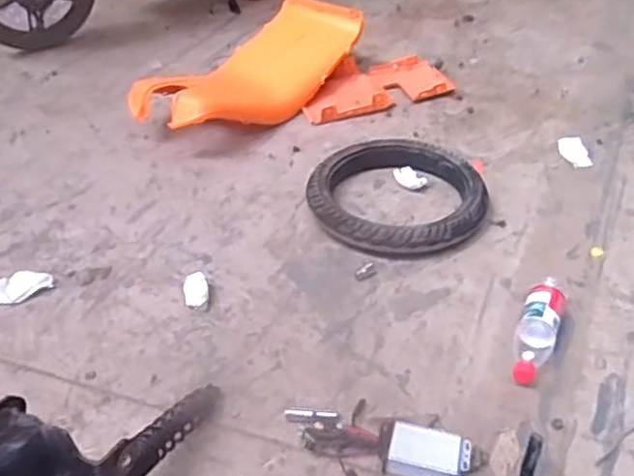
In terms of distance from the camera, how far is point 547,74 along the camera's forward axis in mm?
1922

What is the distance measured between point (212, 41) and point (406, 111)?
75.2 centimetres

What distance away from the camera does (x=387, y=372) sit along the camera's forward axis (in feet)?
3.618

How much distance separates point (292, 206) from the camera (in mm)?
1451

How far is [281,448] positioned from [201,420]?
0.434ft

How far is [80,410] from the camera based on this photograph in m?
1.052

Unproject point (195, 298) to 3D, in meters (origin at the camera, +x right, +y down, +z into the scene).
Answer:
(-0.219, 0.109, 1.212)

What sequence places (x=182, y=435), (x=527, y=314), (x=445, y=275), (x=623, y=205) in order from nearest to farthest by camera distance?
(x=182, y=435)
(x=527, y=314)
(x=445, y=275)
(x=623, y=205)

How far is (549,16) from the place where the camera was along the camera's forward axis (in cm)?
223.0

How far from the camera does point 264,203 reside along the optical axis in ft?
4.810

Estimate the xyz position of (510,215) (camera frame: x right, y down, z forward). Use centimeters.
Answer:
(41.2, -4.8, 141.9)

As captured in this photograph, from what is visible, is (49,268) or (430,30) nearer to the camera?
(49,268)

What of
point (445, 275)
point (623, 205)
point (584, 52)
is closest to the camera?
point (445, 275)

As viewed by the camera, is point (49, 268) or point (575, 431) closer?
point (575, 431)

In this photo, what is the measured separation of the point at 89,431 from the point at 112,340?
199 mm

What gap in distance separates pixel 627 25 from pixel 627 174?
0.852 meters

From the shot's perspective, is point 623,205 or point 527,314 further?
point 623,205

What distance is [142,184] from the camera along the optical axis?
5.035ft

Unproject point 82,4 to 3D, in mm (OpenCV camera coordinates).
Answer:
(-755, -752, 2169)

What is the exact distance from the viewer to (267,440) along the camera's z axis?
100.3 cm

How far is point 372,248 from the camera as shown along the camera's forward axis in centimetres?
131.7

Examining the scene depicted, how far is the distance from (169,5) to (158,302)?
1548 millimetres

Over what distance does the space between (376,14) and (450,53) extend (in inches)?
12.59
